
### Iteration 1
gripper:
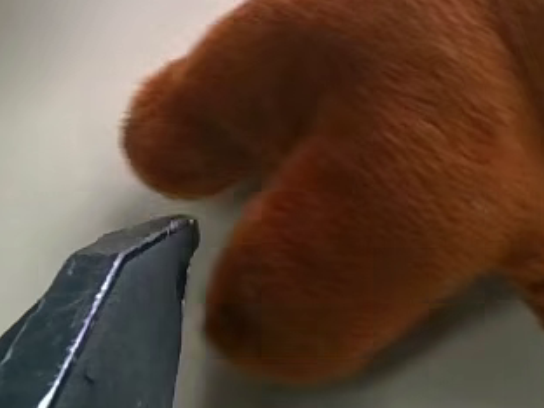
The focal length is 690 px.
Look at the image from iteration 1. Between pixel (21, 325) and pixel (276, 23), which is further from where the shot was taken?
pixel (276, 23)
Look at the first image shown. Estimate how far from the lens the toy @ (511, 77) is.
3.4 inches

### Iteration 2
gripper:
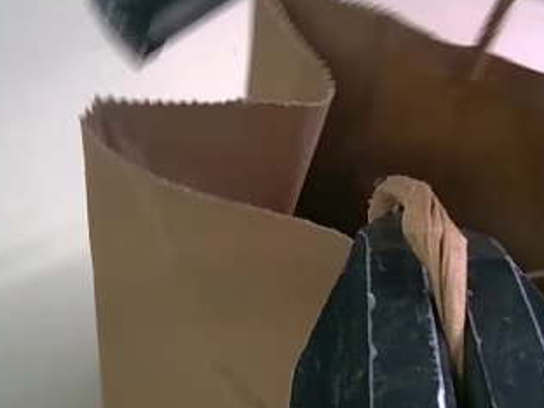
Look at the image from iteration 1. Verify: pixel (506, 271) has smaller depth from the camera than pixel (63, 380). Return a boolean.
false
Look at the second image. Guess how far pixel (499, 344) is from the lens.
2.5 inches
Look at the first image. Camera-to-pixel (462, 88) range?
3.4 inches
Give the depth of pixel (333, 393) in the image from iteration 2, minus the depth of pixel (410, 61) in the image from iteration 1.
-1.0 inches
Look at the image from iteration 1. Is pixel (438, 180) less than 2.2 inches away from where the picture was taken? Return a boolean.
false
